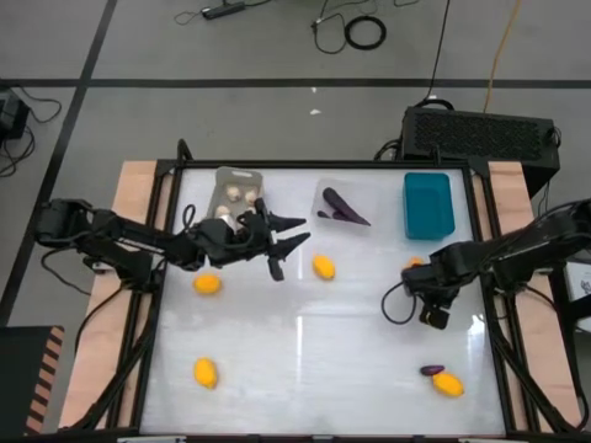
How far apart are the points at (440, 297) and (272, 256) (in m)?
0.401
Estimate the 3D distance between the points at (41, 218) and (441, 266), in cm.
74.7
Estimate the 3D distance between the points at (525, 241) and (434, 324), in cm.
28.3
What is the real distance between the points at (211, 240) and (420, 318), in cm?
49.3
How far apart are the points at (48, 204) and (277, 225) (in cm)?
42.0
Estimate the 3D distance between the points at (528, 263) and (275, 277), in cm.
54.3
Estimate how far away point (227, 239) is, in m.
0.758
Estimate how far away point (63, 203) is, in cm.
69.6
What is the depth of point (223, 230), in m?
0.736
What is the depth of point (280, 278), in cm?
79.1
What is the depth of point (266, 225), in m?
0.843
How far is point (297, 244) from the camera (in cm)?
82.5
